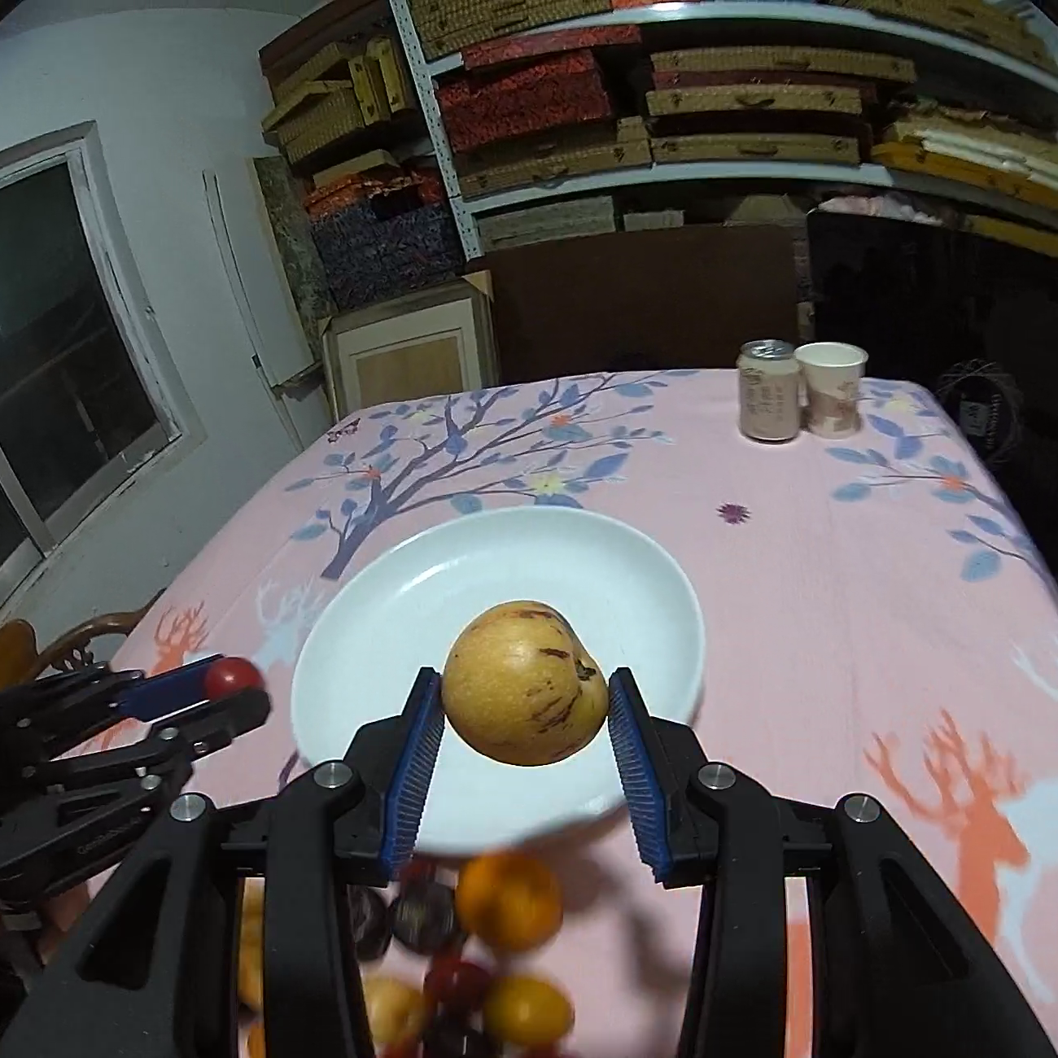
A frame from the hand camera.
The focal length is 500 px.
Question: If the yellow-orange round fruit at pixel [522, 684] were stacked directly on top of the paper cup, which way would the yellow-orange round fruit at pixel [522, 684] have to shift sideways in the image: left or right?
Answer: right

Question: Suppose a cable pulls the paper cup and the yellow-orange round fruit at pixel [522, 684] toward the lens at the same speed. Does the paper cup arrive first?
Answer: no

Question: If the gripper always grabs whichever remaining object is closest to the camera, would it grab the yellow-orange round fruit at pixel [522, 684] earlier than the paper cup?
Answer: yes

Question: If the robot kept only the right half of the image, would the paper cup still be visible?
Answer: yes

